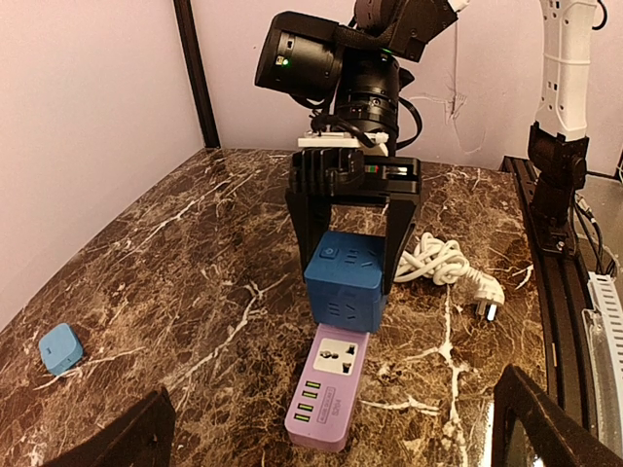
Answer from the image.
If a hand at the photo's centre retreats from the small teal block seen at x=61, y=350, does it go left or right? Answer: Right
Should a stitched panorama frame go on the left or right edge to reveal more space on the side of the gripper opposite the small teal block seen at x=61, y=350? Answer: Right
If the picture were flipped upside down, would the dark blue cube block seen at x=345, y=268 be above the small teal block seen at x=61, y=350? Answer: No
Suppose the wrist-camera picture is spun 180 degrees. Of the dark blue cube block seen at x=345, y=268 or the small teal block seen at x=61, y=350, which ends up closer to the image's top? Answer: The small teal block
